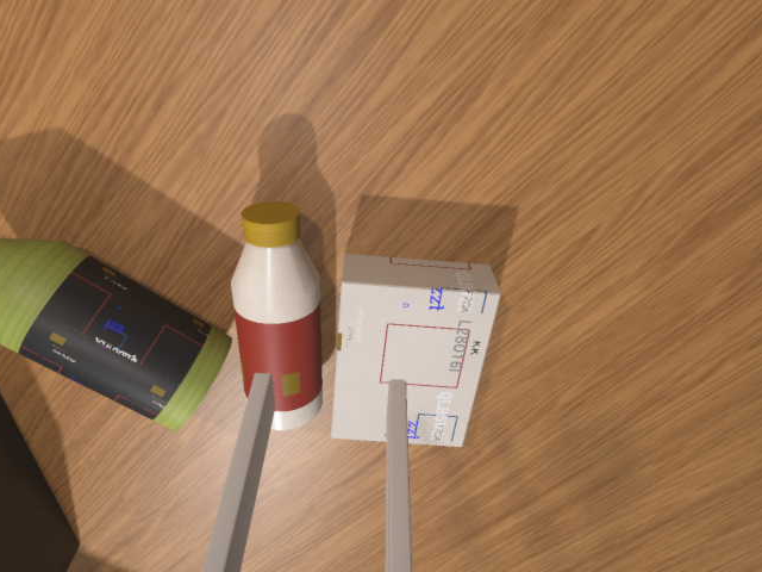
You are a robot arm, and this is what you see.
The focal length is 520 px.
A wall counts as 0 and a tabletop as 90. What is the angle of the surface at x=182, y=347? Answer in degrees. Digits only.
26

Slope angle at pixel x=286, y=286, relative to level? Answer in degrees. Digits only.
34

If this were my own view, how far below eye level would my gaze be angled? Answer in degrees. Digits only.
59

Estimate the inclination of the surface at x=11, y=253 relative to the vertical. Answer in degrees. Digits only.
15

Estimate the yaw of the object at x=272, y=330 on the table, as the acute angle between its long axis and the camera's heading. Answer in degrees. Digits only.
4

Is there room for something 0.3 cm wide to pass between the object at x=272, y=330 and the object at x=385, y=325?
yes

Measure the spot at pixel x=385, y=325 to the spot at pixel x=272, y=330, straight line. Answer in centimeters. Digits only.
6.3

